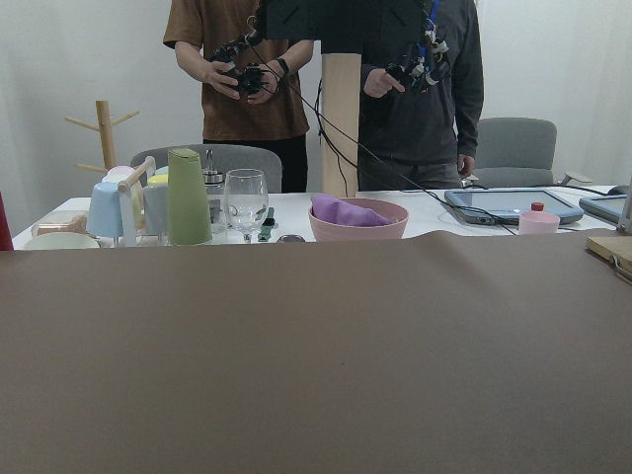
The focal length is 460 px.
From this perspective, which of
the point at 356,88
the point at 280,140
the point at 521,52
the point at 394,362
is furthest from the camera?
the point at 521,52

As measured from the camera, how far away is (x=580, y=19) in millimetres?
2542

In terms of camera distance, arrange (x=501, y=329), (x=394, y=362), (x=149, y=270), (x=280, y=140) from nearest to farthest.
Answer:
1. (x=394, y=362)
2. (x=501, y=329)
3. (x=149, y=270)
4. (x=280, y=140)

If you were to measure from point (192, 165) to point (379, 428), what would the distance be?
50.8 centimetres

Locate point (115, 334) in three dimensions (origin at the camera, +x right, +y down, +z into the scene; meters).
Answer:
(-0.205, 0.096, 0.468)

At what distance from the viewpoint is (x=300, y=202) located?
1296 mm

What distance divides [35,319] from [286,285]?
0.916ft

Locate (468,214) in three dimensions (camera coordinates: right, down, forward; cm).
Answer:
(37.3, -6.1, 112.8)

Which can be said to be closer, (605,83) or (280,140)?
(280,140)

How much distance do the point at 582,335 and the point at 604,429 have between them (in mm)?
144

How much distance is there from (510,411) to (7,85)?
2.665 metres

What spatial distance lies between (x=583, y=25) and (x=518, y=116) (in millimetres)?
582

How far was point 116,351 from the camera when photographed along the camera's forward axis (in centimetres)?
44.0

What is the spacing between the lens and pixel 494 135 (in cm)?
229.2

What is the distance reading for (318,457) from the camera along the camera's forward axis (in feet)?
1.060

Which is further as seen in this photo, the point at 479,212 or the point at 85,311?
the point at 479,212

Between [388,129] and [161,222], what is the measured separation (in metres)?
1.027

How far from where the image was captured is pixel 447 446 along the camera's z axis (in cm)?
33.3

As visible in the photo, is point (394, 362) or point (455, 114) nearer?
point (394, 362)

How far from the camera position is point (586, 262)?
0.657 metres

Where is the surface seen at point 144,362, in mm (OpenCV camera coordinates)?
(-158, 114, 424)

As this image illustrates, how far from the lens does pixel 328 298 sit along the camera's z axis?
21.37 inches

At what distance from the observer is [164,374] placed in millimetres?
407
